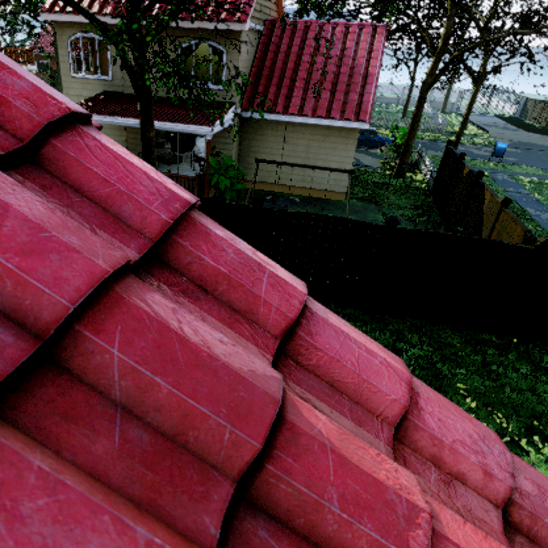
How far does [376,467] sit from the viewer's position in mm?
1103

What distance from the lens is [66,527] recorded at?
21.6 inches

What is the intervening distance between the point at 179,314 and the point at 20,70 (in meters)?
1.06

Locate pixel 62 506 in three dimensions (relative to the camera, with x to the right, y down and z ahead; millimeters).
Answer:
(-320, 353, 571)

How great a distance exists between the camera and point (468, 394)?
8.57 m

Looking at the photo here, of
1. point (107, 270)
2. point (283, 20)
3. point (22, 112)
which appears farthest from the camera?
point (283, 20)

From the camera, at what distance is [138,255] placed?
1220 mm

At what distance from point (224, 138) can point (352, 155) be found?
5476 mm

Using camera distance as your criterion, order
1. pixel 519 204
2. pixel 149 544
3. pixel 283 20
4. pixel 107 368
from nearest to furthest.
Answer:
1. pixel 149 544
2. pixel 107 368
3. pixel 283 20
4. pixel 519 204

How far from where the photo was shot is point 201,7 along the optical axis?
31.4ft

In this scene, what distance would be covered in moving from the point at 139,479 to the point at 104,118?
17056 millimetres

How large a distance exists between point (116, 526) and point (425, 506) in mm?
817

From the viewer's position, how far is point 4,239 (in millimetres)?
842

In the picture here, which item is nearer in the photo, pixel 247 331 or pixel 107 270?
pixel 107 270

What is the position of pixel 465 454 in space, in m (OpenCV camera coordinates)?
(0.65, 0.63, 1.51)

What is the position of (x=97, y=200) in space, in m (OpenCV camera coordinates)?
(-0.55, -0.23, 1.27)

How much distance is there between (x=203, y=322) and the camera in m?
1.10

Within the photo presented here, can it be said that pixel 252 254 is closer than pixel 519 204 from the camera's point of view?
Yes

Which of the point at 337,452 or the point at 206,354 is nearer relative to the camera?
the point at 206,354

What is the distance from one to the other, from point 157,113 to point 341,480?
16928mm

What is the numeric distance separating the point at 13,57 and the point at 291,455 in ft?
106

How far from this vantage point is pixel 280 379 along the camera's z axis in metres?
1.10

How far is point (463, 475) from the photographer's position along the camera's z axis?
149 centimetres
